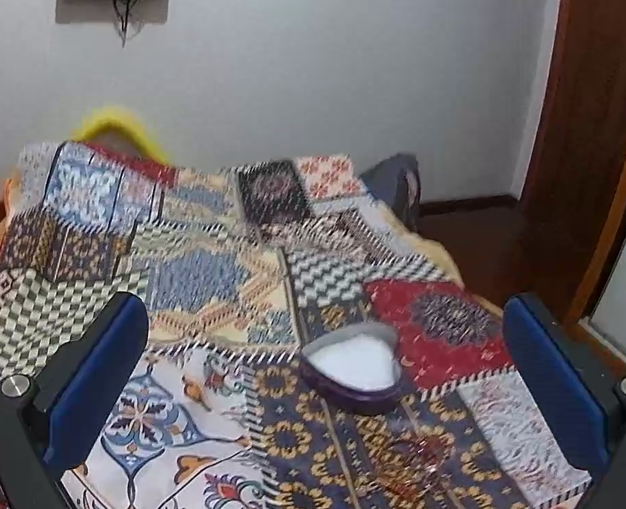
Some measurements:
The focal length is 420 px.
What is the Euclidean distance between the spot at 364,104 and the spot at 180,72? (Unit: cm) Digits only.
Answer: 75.4
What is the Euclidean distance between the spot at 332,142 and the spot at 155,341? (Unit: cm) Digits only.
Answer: 141.6
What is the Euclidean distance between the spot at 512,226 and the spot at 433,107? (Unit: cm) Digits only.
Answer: 79.5
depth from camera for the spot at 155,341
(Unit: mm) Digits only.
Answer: 413
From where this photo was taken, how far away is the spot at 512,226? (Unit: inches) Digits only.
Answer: 81.8
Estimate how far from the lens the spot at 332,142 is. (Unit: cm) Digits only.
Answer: 169.5
